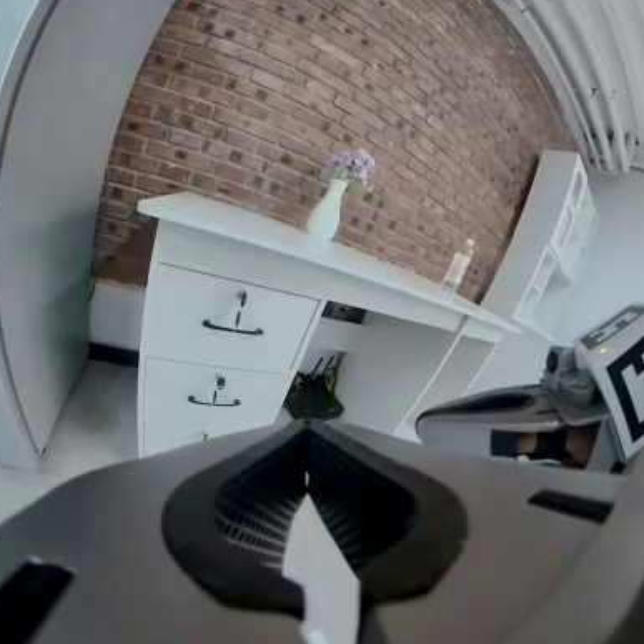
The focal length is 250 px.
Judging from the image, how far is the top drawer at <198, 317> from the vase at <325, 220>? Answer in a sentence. In the real scene, the top drawer at <198, 317> and the vase at <325, 220> are separated by 55.3 cm, point to point.
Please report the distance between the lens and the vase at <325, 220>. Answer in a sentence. The distance between the lens and the vase at <325, 220> is 82.1 cm.
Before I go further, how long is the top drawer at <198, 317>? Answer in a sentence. The actual length of the top drawer at <198, 317> is close to 30.6 cm.
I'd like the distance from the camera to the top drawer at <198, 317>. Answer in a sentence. In camera coordinates, the top drawer at <198, 317> has a depth of 42.7 cm.
